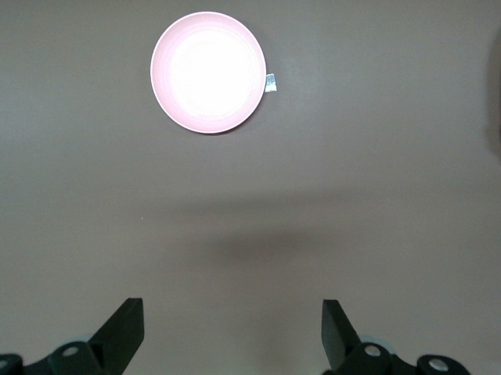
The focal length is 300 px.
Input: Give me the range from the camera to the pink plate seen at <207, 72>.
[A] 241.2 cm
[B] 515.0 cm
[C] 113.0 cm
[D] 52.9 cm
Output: D
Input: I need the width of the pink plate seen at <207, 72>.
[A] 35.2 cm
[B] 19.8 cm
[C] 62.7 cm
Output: B
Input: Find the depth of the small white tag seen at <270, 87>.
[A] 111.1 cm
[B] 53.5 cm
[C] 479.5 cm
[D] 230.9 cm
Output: B
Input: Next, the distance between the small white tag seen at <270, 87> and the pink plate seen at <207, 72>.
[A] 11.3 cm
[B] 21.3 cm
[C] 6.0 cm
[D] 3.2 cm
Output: A
